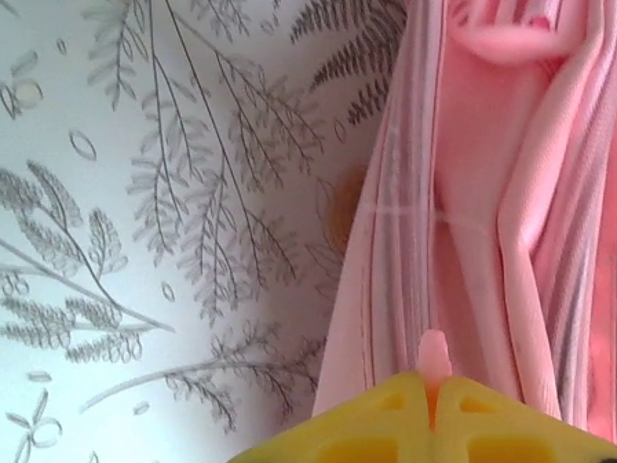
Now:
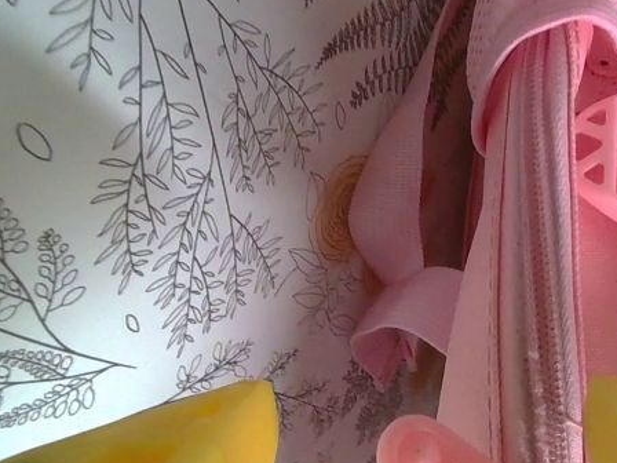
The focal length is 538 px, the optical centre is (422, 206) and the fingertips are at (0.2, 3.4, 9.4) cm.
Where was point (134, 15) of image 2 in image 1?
[149, 56]
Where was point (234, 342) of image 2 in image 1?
[262, 322]
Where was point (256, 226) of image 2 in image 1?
[271, 221]
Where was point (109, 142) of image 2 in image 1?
[138, 147]
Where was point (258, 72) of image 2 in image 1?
[255, 95]
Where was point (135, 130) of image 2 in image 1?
[157, 139]
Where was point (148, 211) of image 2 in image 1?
[173, 202]
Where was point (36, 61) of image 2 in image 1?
[81, 90]
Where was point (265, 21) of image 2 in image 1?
[256, 56]
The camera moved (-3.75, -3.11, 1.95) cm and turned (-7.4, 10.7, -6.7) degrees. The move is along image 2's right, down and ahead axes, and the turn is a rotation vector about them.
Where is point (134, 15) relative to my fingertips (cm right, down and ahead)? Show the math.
Match in image 1: (149, 56)
Lens distortion: small
Corrected for the turn = (149, 56) rotated by (7.4, -10.7, 6.7) degrees = (16, -91)
Shift in x = 16 - 134 = -118 px
Pixels from centre = 16 - 422 = -406 px
Depth = (focal length * move right - pixels from centre * move ahead) / shift = (538 * (-3.75) - (-406) * 1.95) / (-118) = (-2017.5 - (-791.7)) / (-118) = -1225.8 / (-118) = 10.4 cm
Right of the camera = (x - centre x) * depth / focal length = (134 - 422) * 10.4 / 538 = -5.6 cm
Down from the camera = (y - centre y) * depth / focal length = (15 - 206) * 10.4 / 538 = -3.7 cm
From the fingertips = (right, down, depth) - fingertips = (-5.6, -3.7, 10.4) - (0.2, 3.4, 9.4) = (-5.8, -7.1, 1.0) cm
If I closed now, would that point be between the fingertips? no
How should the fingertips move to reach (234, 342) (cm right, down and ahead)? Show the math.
Match in image 1: (262, 322)
Lens distortion: small
Corrected for the turn = (262, 322) rotated by (7.4, -10.7, 6.7) degrees = (139, 230)
Shift in y = 230 - 342 = -112 px
Pixels from centre = 230 - 206 = 24 px
Depth = (focal length * move down - pixels from centre * move ahead) / shift = (538 * (-3.11) - 24 * 1.95) / (-112) = (-1673.18 - 46.8) / (-112) = -1719.98 / (-112) = 15.4 cm
Right of the camera = (x - centre x) * depth / focal length = (234 - 422) * 15.4 / 538 = -5.4 cm
Down from the camera = (y - centre y) * depth / focal length = (342 - 206) * 15.4 / 538 = 3.9 cm
From the fingertips = (right, down, depth) - fingertips = (-5.4, 3.9, 15.4) - (0.2, 3.4, 9.4) = (-5.6, 0.5, 6.0) cm
If I closed now, would that point be between the fingertips? no
